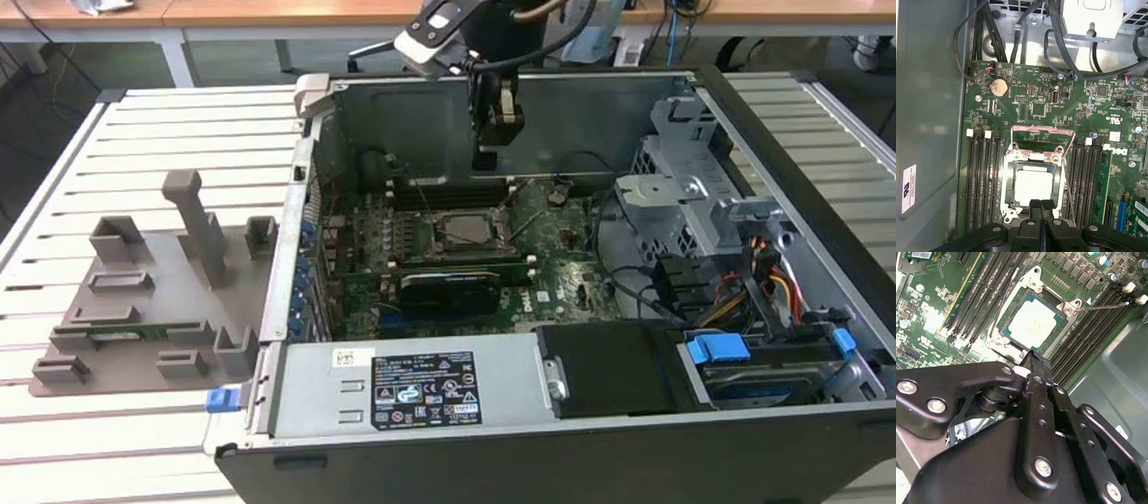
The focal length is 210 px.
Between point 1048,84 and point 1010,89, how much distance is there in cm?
4.6

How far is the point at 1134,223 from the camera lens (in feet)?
0.75

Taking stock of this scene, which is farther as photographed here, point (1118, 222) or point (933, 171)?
point (1118, 222)

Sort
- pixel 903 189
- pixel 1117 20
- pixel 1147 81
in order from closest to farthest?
pixel 903 189, pixel 1117 20, pixel 1147 81

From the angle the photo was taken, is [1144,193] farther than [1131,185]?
No

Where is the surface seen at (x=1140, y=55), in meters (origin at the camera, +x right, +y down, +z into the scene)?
(0.136, -0.081, 0.233)

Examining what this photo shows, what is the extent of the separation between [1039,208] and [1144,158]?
0.18 metres

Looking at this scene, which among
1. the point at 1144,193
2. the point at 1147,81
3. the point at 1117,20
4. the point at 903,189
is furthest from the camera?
the point at 1147,81

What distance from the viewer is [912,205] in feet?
0.50

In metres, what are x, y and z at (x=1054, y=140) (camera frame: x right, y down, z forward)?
(0.040, 0.018, 0.254)

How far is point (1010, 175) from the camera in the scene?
25.3cm

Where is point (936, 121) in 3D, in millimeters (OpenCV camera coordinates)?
(-74, -4, 181)

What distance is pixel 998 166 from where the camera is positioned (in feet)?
0.83

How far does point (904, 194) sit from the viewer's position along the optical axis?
0.458 feet

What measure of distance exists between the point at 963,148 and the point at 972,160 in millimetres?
18

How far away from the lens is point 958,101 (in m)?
0.24

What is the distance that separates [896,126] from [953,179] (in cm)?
13.7

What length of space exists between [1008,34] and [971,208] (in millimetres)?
222

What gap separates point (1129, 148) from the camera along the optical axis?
254 millimetres

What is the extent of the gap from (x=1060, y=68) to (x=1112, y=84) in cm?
6.7

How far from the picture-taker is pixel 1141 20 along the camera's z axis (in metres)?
0.24

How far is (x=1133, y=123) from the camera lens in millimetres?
252

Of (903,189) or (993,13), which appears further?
(993,13)
